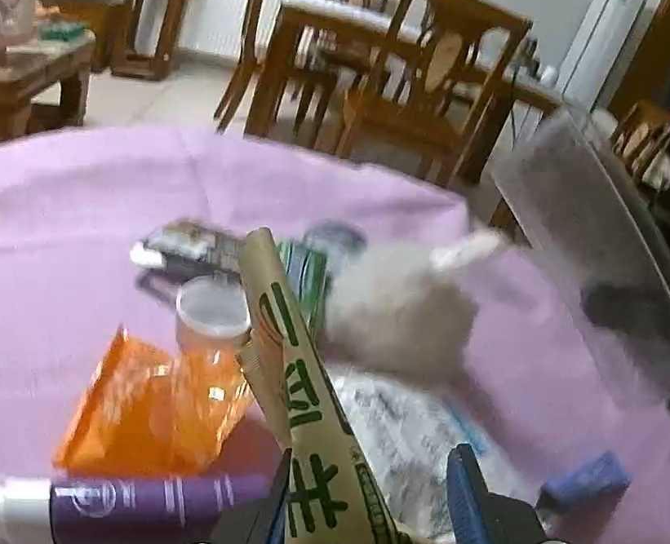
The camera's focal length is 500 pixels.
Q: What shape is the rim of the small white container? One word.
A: Round
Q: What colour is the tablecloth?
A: Light purple-pink
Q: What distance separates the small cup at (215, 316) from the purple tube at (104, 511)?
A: Close to 102mm.
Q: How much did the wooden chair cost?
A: Can't tell from the photo
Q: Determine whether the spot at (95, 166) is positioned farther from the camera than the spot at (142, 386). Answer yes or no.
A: Yes
